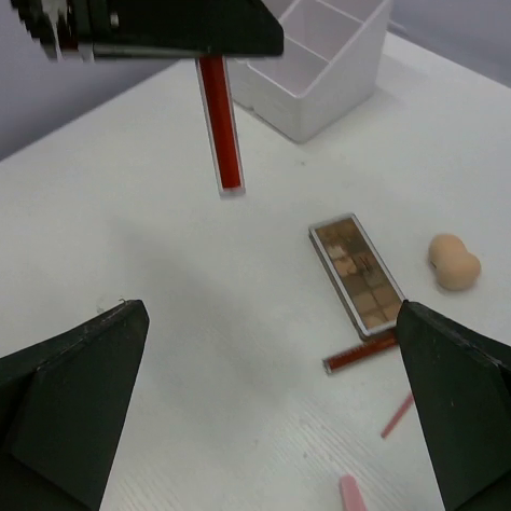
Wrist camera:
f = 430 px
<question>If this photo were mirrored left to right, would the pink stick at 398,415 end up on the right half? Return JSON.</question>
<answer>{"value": "no"}</answer>
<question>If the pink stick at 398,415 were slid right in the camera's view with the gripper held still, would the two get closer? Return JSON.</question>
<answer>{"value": "no"}</answer>
